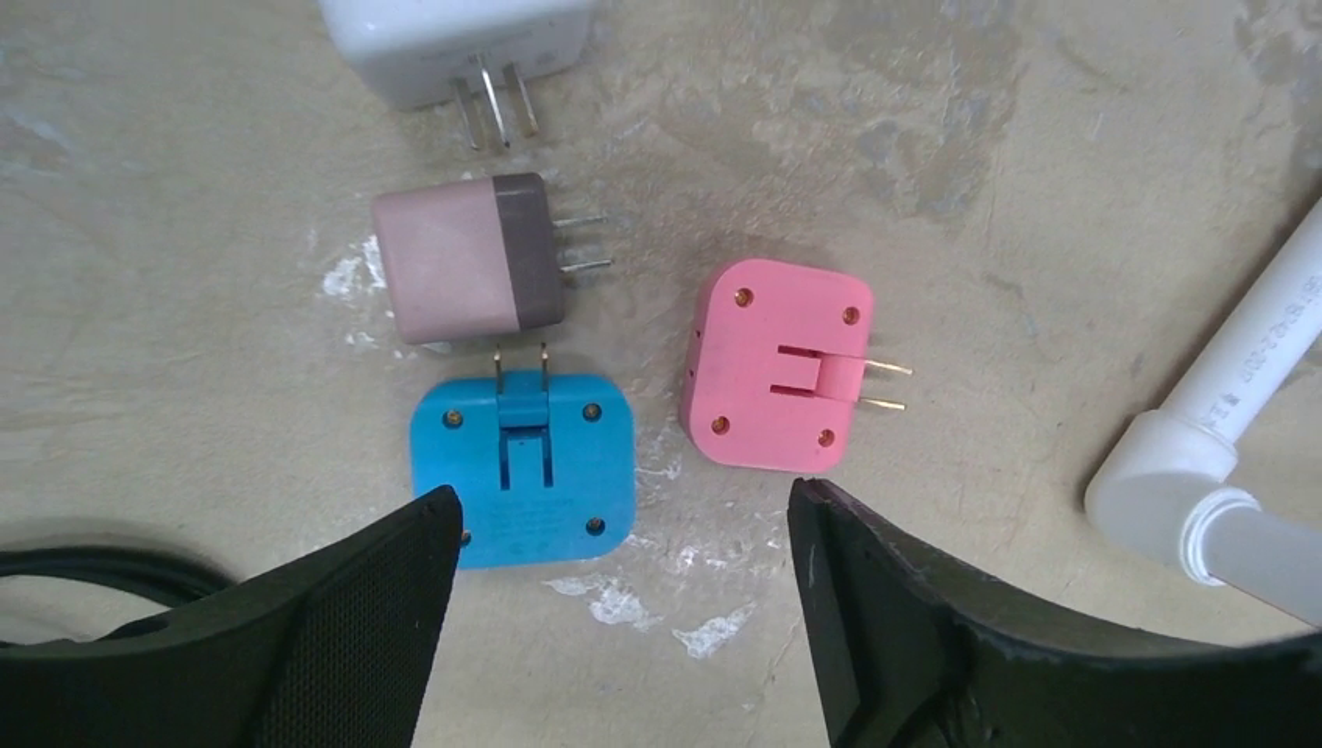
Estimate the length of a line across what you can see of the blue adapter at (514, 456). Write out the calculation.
Actual span ≈ 6.4 cm
Edge pixels: (411, 466), (634, 446)
Span in pixels = √((634 - 411)² + (466 - 446)²) = 224 px
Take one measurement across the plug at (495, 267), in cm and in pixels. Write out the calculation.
Actual span ≈ 4.0 cm
Edge pixels: (482, 179), (505, 332)
Span in pixels = √((505 - 482)² + (332 - 179)²) = 155 px
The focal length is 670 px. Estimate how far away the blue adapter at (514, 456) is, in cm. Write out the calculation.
Depth = focal length · actual span / span in pixels = 670 · 6.4 / 224 = 19.1 cm
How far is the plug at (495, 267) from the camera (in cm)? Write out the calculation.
Depth = focal length · actual span / span in pixels = 670 · 4.0 / 155 = 17.3 cm
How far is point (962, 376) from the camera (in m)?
0.24
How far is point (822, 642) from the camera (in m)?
0.13
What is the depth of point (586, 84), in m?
0.20
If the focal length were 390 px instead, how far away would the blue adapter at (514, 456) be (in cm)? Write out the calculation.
Depth = focal length · actual span / span in pixels = 390 · 6.4 / 224 = 11.1 cm
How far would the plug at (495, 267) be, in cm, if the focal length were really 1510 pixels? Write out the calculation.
Depth = focal length · actual span / span in pixels = 1510 · 4.0 / 155 = 39.0 cm
